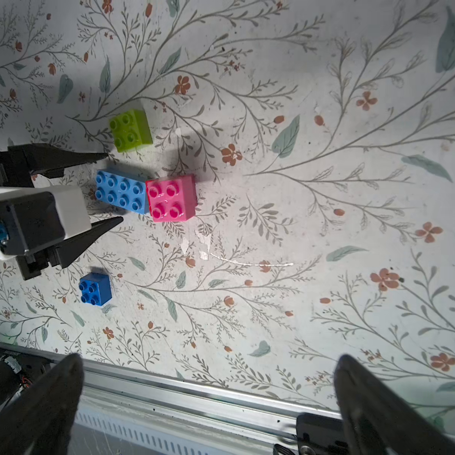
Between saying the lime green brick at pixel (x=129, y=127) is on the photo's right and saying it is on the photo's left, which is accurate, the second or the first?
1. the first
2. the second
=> 2
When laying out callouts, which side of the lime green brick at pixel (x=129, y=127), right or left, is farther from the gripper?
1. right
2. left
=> 2
